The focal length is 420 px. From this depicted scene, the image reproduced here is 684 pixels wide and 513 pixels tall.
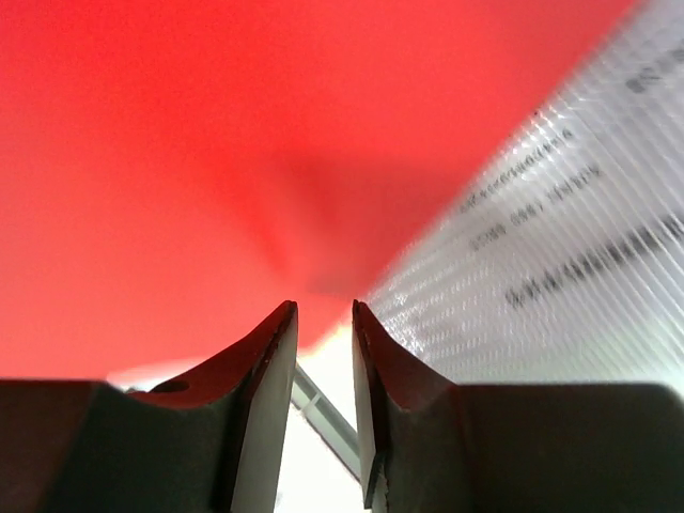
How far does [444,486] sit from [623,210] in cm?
9.5

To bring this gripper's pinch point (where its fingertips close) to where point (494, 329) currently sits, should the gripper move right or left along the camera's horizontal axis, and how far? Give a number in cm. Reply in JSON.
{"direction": "right", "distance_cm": 6.0}

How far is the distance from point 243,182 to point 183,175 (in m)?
0.025

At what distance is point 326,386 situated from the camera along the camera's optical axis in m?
0.251

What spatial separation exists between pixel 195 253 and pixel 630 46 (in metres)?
0.150

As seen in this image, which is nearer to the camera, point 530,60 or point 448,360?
point 530,60

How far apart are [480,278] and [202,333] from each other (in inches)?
5.04

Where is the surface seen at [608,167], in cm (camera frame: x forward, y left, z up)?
(9.9, -6.4, 2.3)

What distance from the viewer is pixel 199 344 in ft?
0.659

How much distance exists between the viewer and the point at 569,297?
12.3cm

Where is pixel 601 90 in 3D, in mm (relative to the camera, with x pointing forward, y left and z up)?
(92, -58, 39)

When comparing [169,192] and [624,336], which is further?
[169,192]

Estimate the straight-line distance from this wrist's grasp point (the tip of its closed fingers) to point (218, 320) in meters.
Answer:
0.062

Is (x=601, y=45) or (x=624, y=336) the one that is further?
(x=624, y=336)

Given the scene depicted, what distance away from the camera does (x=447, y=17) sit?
9.8 centimetres

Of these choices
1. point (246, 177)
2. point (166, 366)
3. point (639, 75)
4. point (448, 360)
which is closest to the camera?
point (639, 75)

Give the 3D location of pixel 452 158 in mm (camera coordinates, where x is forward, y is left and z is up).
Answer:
(119, -31, 30)

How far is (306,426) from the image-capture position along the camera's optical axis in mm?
299

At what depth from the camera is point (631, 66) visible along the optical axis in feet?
0.286

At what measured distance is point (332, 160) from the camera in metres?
0.127

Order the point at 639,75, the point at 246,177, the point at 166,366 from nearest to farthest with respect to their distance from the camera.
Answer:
the point at 639,75 < the point at 246,177 < the point at 166,366

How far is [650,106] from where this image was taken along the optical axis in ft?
0.290

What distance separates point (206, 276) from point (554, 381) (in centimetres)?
13.7

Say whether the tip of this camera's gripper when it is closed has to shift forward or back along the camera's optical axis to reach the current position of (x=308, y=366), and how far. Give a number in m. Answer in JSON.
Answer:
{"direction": "forward", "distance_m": 0.103}

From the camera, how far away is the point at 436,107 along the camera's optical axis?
11.0cm

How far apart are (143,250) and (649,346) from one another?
0.184 meters

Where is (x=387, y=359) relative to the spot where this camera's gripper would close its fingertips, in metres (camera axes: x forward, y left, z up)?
(-0.059, -0.016, -0.004)
